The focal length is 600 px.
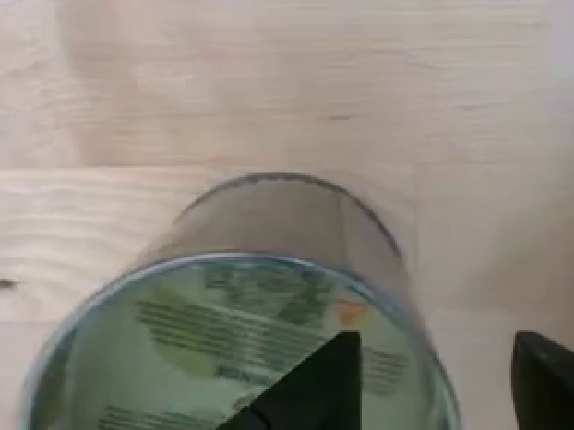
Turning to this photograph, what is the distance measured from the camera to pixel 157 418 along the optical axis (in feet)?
0.458

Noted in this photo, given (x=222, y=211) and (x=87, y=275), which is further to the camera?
(x=87, y=275)

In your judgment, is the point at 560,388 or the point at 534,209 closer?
the point at 560,388

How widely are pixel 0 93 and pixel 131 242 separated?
5.7cm

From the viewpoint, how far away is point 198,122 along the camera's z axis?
189 mm

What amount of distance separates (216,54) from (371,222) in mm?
68

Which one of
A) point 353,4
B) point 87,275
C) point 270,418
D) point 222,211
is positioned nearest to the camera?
point 270,418

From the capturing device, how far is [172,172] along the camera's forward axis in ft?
0.632

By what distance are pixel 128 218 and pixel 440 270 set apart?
3.96 inches

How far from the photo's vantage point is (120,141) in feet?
0.632

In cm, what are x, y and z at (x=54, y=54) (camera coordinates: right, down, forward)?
(-6.7, -4.7, 19.0)

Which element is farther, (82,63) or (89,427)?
(82,63)

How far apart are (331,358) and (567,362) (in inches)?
1.41

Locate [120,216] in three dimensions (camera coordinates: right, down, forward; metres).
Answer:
(-0.051, 0.001, 0.197)

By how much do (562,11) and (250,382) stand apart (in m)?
0.139

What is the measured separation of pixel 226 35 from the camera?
0.603 ft

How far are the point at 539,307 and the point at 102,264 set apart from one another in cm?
14.3

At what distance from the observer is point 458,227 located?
187 mm

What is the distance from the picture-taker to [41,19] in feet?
0.618

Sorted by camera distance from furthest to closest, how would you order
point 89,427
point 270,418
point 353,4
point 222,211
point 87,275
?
point 87,275 > point 353,4 > point 222,211 > point 89,427 > point 270,418

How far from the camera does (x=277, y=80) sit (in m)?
0.185

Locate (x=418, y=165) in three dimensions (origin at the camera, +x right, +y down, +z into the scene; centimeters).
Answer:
(4.1, -1.6, 18.4)

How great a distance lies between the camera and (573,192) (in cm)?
18.1
